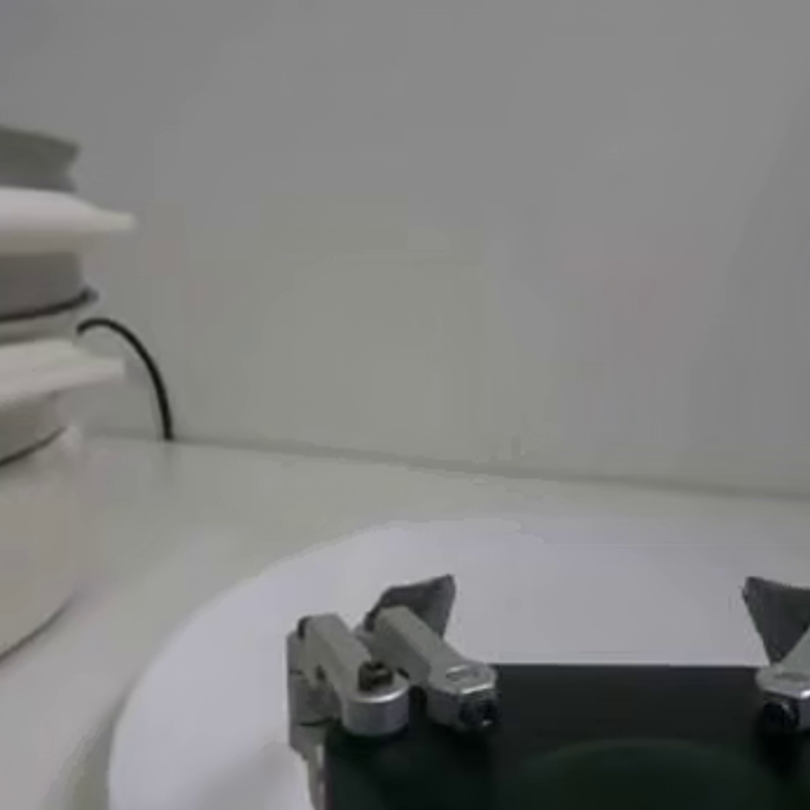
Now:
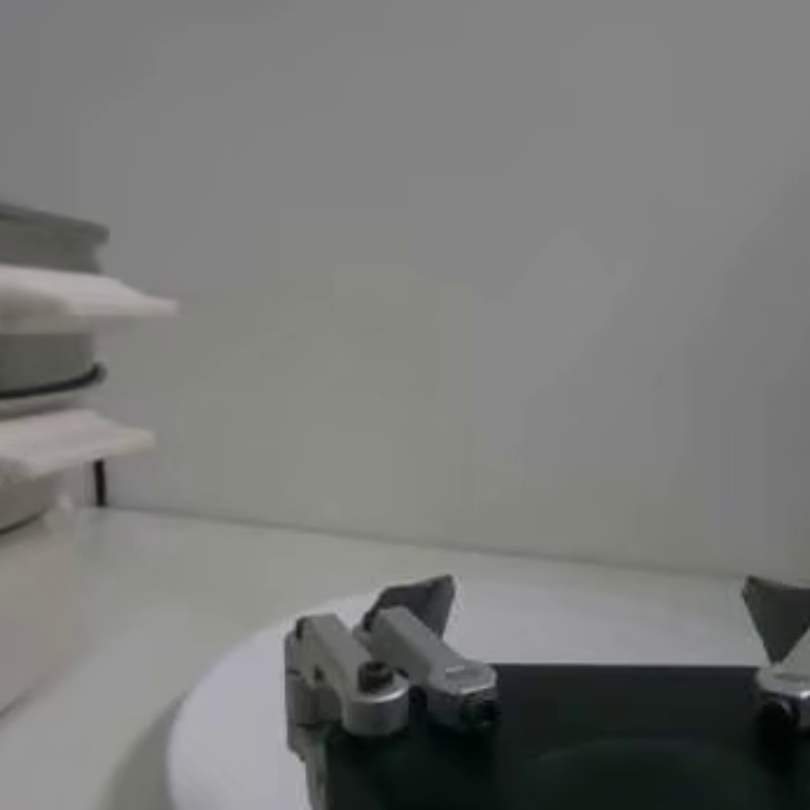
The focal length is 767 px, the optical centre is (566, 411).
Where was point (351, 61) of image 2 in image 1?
out of view
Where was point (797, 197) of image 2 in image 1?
out of view
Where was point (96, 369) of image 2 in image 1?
[86, 294]
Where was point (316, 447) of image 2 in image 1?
[366, 372]
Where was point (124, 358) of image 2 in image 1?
[174, 289]
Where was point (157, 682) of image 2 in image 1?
[172, 622]
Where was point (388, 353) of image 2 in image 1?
[433, 269]
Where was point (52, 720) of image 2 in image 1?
[58, 660]
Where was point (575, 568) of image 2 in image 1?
[644, 496]
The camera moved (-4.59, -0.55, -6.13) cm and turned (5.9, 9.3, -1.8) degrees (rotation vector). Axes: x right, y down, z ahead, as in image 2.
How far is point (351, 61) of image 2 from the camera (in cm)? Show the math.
Same point in image 1: out of view, so can't triangulate
Estimated depth ≈ 59.3 cm
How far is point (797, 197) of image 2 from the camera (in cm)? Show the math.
Same point in image 1: out of view, so can't triangulate
Estimated depth ≈ 62.1 cm
